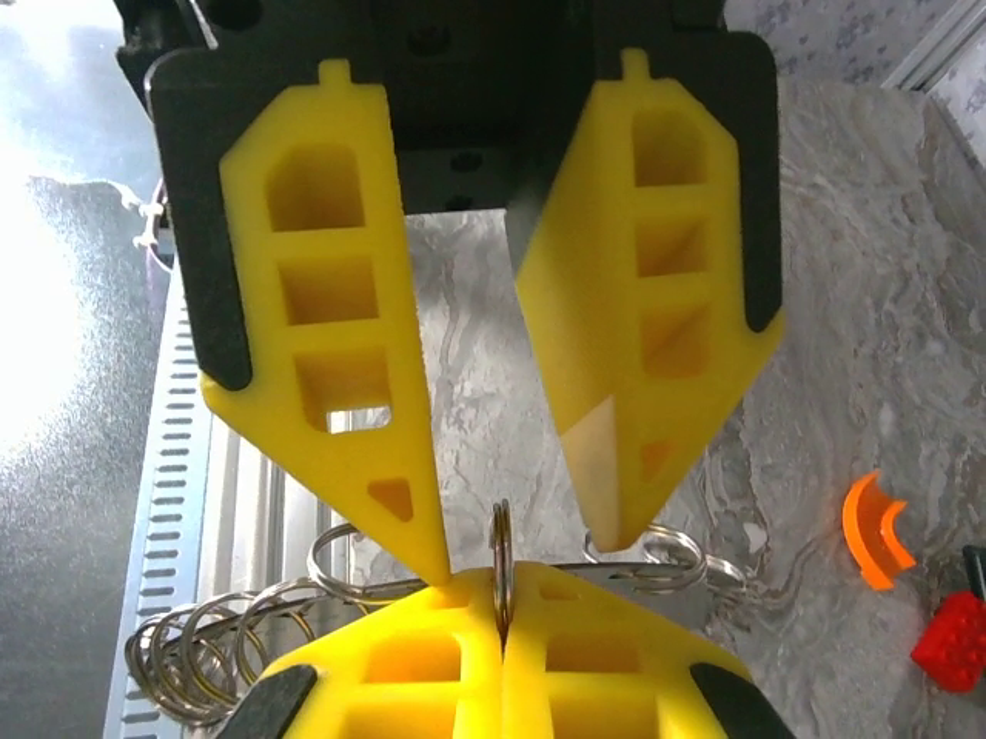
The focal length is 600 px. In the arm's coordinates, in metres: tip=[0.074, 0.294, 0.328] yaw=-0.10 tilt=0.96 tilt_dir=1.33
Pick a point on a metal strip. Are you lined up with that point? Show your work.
Metal strip: at (162, 573)
Spot straight below the gripper: (398, 677)
Gap right in the picture ≈ -0.145 m
Gap up in the picture ≈ 0.056 m
Picture right, in the arm's axes = (cos(yaw), sin(yaw)) = (cos(-0.10), sin(-0.10)) = (0.995, -0.100)
Picture up, in the arm's axes = (-sin(yaw), cos(yaw)) = (0.100, 0.995)
Move = gap right × picture right + gap up × picture up = -0.145 × (0.995, -0.100) + 0.056 × (0.100, 0.995) = (-0.139, 0.070) m
Target = tip + move = (0.074, 0.294) + (-0.139, 0.070) = (-0.065, 0.364) m
Length of the move = √((-0.139)² + 0.070²) = 0.156 m
Lined up (within 0.02 m)? 0.156 ≥ 0.02, so no
